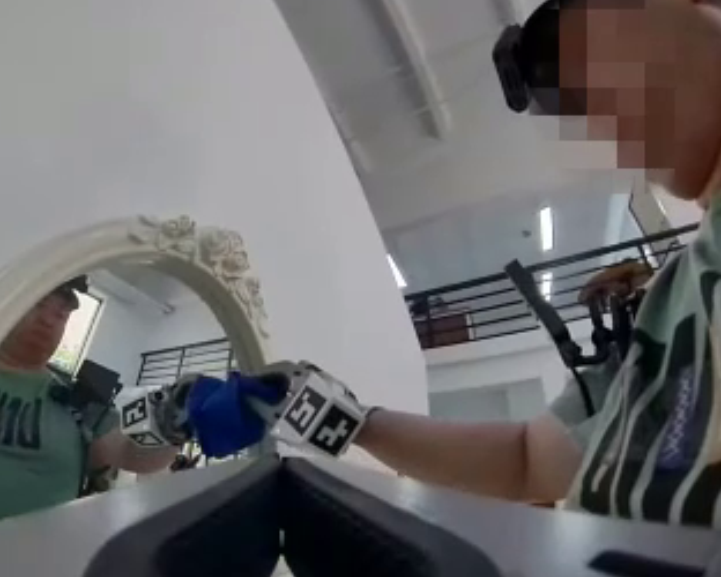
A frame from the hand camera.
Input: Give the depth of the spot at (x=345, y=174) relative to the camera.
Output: 1.51 m
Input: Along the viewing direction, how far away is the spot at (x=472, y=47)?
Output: 4.42 m
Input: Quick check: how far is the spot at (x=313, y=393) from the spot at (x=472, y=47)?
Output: 5.61 m
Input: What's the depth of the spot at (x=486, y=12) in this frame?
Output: 4.00 m
